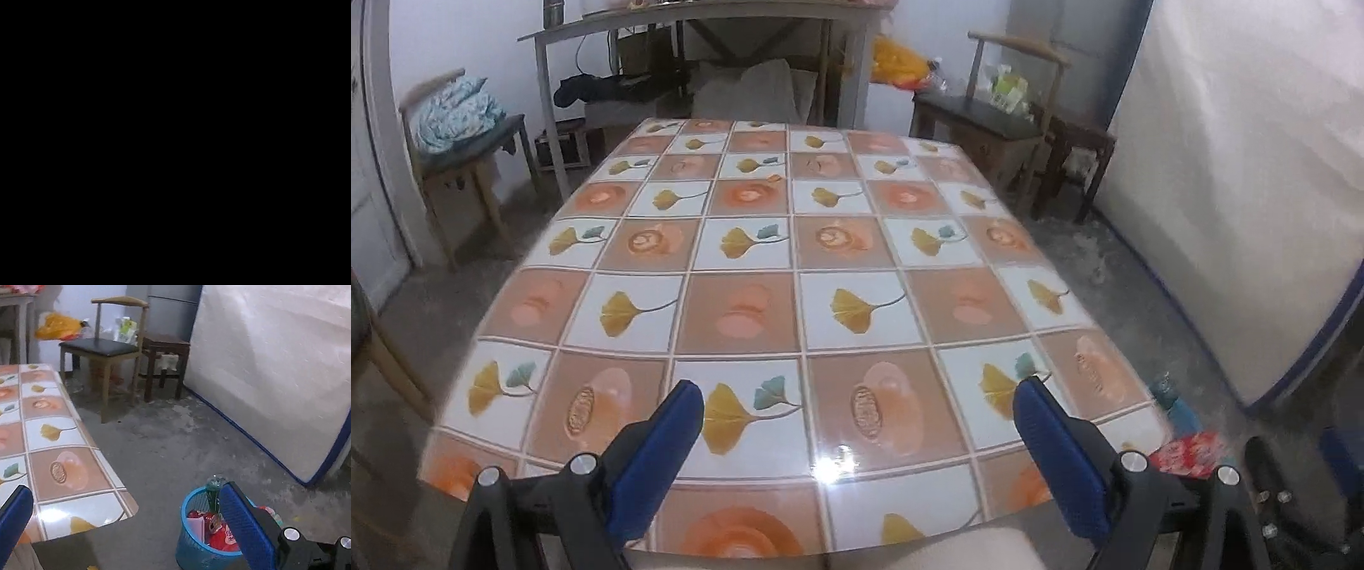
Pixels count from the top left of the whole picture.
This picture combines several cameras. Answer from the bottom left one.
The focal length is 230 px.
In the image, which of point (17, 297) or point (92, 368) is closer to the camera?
point (17, 297)

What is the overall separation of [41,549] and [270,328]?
61.53 inches

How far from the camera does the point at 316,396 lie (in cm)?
105.5

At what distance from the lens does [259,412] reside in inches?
53.93

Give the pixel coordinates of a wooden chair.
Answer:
(106, 349)

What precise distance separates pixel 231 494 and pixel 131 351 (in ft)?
4.19

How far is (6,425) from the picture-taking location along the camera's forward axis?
317mm

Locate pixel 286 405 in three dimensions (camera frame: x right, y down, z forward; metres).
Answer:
(0.643, -0.121, 1.212)

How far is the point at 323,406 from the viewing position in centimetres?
102.3

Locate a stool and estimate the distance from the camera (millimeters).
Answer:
(166,342), 1465 millimeters

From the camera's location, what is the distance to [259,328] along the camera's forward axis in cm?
131.9

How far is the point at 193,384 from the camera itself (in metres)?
1.89

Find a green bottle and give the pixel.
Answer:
(213, 488)

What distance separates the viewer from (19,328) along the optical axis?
84.0 cm

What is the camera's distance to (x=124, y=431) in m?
1.25

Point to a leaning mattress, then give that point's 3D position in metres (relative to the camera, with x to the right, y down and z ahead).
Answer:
(289, 325), at (0.691, -0.572, 1.143)

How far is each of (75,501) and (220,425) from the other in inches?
54.11

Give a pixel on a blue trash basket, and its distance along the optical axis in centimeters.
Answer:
[189,557], 58.4 centimeters

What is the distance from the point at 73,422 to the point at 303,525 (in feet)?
3.38

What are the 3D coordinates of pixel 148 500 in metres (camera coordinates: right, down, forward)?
(-0.096, 0.285, 0.864)

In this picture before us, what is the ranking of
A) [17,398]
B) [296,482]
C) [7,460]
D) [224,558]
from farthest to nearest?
1. [296,482]
2. [224,558]
3. [17,398]
4. [7,460]

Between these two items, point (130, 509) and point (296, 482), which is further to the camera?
point (296, 482)
